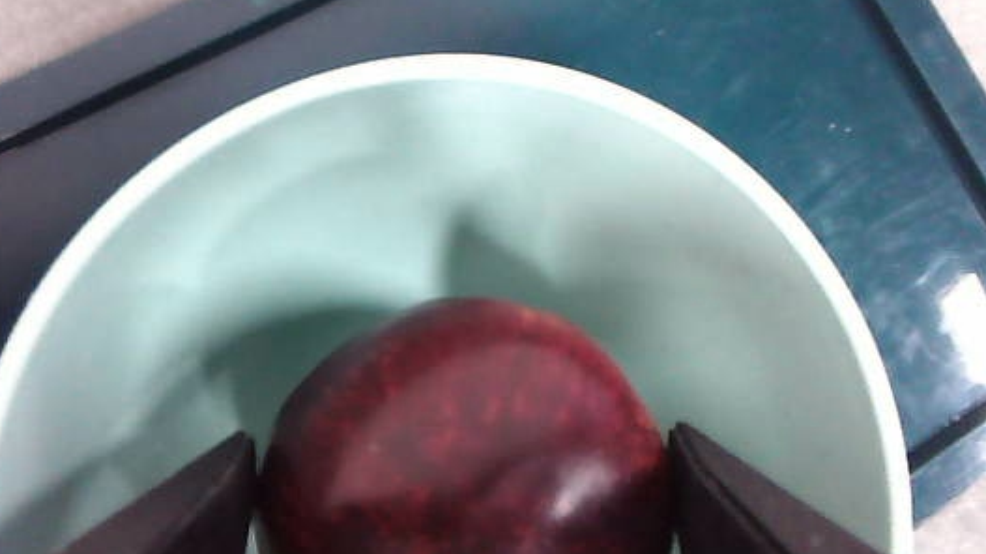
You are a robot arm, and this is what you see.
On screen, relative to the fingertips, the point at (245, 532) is lower.
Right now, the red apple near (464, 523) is 0.023 meters from the gripper tips.
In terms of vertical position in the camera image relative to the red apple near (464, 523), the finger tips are further up.
